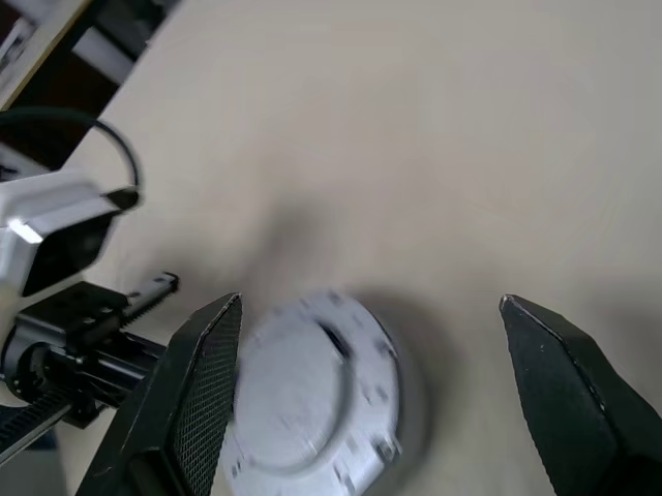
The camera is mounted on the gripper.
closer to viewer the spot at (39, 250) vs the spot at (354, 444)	The spot at (354, 444)
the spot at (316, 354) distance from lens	5.5 inches
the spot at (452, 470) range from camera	5.3 inches
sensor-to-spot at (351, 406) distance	5.1 inches
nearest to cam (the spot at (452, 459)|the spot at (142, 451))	The spot at (142, 451)
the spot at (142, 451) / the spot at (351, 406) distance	3.2 inches
